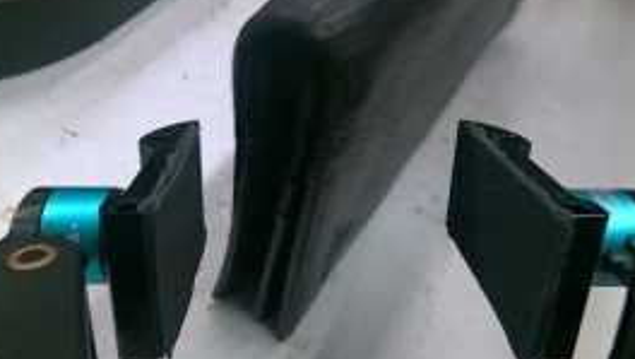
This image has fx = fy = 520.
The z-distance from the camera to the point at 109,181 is 156 mm.
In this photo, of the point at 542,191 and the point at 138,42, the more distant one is the point at 138,42.
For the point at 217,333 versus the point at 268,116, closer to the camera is the point at 268,116.
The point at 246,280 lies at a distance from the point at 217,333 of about 15 mm.
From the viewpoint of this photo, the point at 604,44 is 262 mm away.
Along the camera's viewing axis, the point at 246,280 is 136 mm out.
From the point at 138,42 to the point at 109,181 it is 69 mm.
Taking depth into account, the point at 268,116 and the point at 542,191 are 44 mm apart.
